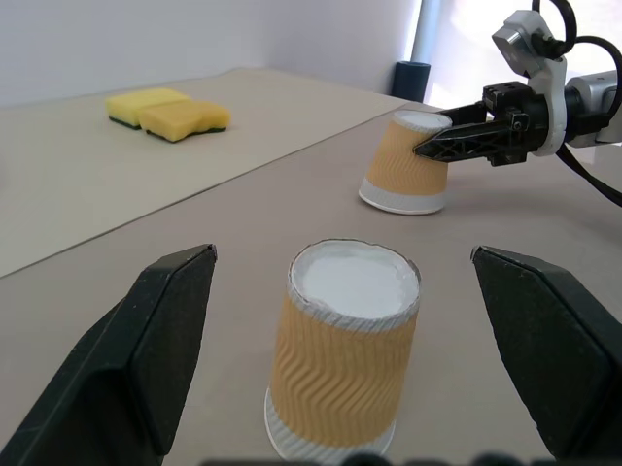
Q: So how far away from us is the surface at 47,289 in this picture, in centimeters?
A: 24 centimeters
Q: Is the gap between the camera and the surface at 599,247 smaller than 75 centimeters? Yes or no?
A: yes
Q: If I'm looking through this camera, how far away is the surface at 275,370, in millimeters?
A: 167 millimeters
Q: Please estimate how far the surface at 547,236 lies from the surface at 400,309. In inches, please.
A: 11 inches
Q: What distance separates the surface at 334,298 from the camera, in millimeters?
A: 140 millimeters
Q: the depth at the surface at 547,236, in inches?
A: 13 inches
